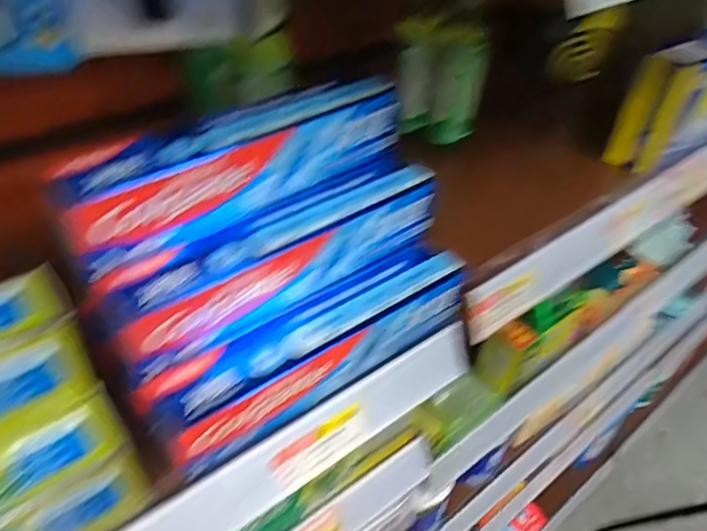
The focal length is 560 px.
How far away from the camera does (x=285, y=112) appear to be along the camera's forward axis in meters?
0.324

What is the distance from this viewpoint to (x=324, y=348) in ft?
1.061

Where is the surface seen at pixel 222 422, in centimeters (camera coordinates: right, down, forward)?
(-6.8, 8.1, 29.0)

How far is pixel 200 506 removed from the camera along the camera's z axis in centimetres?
31.0

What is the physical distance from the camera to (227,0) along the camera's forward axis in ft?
1.086

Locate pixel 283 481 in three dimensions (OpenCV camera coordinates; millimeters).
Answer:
(-42, 129, 334)

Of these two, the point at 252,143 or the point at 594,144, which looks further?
the point at 594,144

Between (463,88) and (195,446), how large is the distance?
347 millimetres

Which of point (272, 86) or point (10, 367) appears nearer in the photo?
point (10, 367)

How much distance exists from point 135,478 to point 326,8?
1.484ft

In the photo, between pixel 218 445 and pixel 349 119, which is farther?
pixel 349 119

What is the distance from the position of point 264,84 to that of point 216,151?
149 millimetres

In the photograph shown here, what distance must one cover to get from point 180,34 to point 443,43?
0.772 ft

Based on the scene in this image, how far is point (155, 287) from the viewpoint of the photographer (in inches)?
10.94

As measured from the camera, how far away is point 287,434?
0.330 meters

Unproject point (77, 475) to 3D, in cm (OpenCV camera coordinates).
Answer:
(-12.3, 9.3, 24.9)

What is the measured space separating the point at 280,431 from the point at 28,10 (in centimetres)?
27.6

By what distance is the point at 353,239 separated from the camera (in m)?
0.349

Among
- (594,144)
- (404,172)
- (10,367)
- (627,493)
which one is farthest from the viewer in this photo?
(627,493)

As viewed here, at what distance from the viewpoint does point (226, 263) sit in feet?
0.973

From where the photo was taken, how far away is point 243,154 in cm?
29.9

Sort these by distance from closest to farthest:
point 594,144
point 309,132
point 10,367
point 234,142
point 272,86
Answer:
point 10,367 < point 234,142 < point 309,132 < point 272,86 < point 594,144
